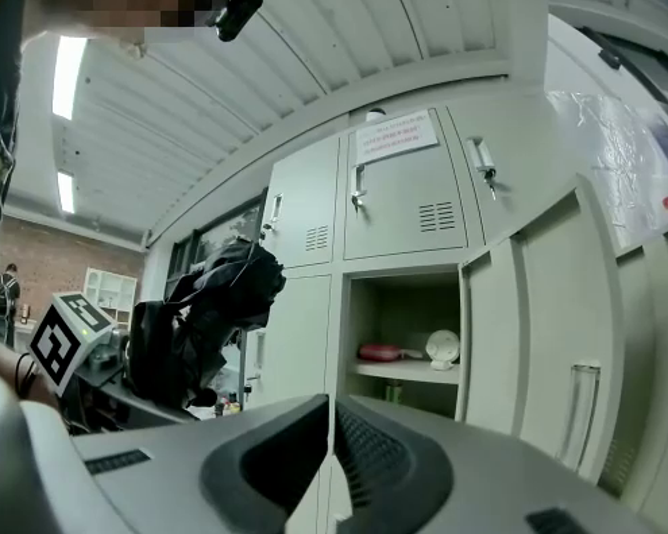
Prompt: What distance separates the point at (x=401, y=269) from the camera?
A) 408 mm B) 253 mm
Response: A)

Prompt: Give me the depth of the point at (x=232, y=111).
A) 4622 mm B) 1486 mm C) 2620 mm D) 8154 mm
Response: B)

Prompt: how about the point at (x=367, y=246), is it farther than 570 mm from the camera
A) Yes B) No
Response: B)

